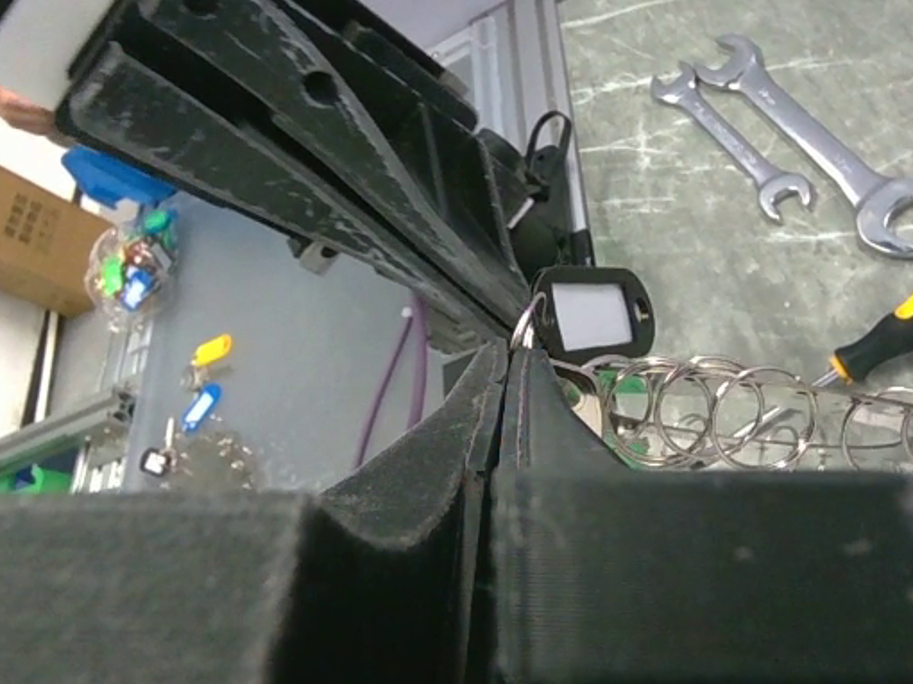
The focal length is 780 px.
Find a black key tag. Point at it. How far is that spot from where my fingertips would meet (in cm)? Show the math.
Where the fingertips would meet: at (515, 366), depth ≈ 14.9 cm
Black key tag: at (591, 307), depth ≈ 16.2 cm
Ahead = object depth − fingertip depth = 16.2 − 14.9 = 1.3 cm
Right of the fingertips ≈ 1.5 cm
Down from the fingertips ≈ -1.1 cm
Total distance = √(ahead² + right² + down²) = √(1.3² + 1.5² + (-1.1)²) = 2.3 cm
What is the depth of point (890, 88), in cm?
48.3
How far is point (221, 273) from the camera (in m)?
0.779
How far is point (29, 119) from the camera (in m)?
0.209
